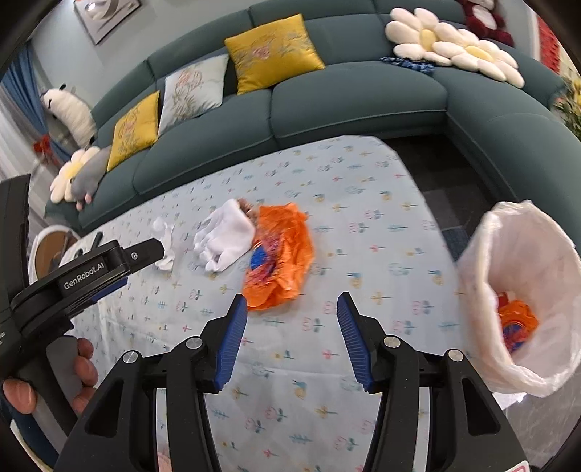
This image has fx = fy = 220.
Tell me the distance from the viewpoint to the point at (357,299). 23.2 centimeters
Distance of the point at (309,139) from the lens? 72.5 centimeters
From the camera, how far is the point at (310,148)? 40.8 centimeters
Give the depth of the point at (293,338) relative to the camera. 22.9 centimeters
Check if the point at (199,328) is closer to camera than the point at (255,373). No
